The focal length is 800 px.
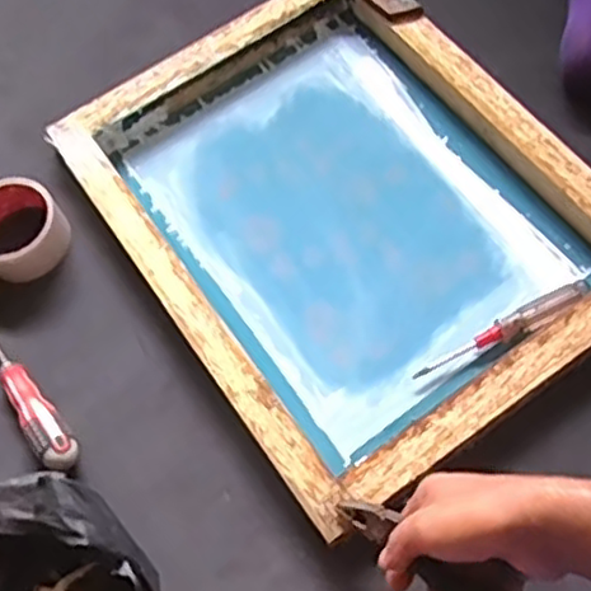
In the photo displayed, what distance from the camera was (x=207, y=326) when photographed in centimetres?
68.4

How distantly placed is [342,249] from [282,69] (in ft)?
0.720

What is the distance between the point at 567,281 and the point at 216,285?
0.309 meters

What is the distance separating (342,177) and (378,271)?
0.109 metres

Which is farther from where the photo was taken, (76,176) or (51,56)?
(51,56)

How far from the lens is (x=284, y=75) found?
2.677 feet

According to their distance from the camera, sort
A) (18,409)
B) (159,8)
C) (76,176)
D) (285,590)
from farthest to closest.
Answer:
1. (159,8)
2. (76,176)
3. (18,409)
4. (285,590)

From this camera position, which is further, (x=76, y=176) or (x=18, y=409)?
(x=76, y=176)

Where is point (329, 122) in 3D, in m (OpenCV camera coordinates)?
(0.034, -0.171, 0.787)

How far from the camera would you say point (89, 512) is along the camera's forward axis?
0.556 m

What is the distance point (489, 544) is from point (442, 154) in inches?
15.33

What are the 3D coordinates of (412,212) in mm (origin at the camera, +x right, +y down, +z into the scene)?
(107, -76, 732)

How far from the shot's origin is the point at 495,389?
62.9 cm

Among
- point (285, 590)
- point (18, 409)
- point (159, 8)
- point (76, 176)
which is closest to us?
point (285, 590)

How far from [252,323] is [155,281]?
0.302 feet

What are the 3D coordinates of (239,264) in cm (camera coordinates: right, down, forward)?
(-5.1, -2.8, 73.8)

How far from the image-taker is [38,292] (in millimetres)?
737

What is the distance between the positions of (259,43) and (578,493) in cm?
54.5

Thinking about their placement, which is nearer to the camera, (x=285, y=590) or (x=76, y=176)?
(x=285, y=590)

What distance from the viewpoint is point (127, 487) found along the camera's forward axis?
0.657 meters

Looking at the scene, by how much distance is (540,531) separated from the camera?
0.475 metres

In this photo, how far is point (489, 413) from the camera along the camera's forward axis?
624 mm

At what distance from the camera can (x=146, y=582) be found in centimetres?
57.0
